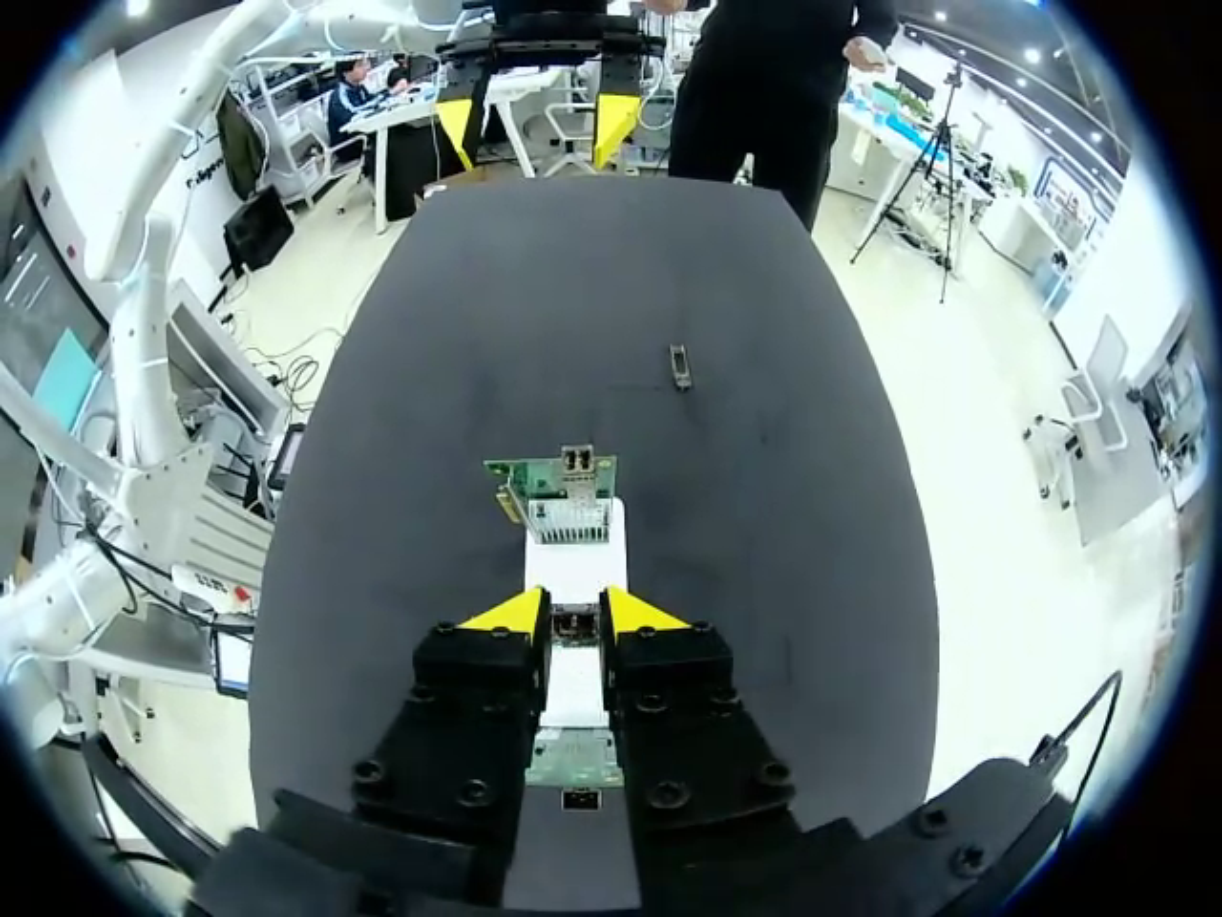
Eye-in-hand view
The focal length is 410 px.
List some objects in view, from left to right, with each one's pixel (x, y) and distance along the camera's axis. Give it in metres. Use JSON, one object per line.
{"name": "white office chair", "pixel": [337, 161], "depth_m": 1.824}
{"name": "green circuit board", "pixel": [568, 497], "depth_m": 0.229}
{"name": "white office chair", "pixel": [577, 153], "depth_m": 1.956}

